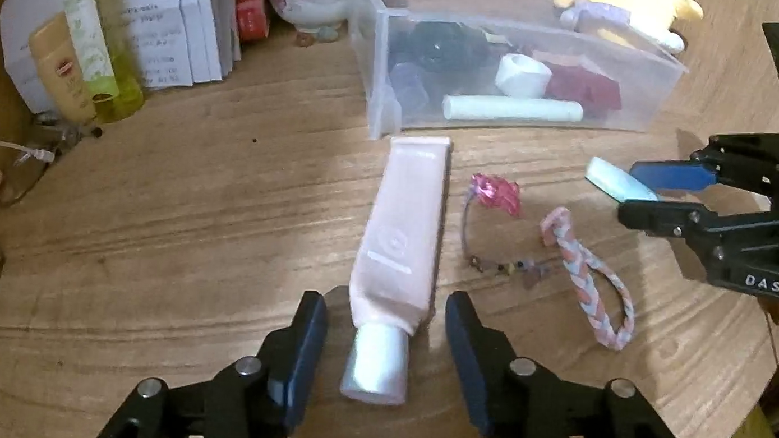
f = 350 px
**Does the pink tube measure less than 0.57 in from side to side? Write 1 for yes and 0 for no.**
0

**Work out which of the bowl and the pink tube is closer to the camera.**
The pink tube

